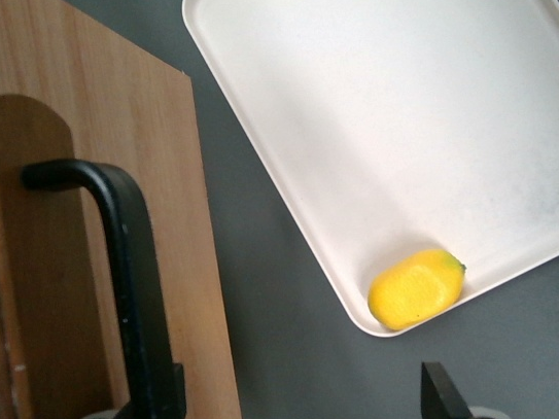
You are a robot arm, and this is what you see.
Camera-to-yellow fruit range in millimeters? A rough figure will do. Answer in a sentence.
Answer: The depth of the yellow fruit is 306 millimetres.
how long the yellow fruit in real life
[millimeters] A rough figure will do. Answer in a sentence.
Answer: Physically, the yellow fruit is about 81 millimetres in length.
Jaw opening for the yellow fruit in millimeters? A rough figure will do. Answer in a sentence.
Answer: The width across the yellow fruit works out to 47 millimetres.
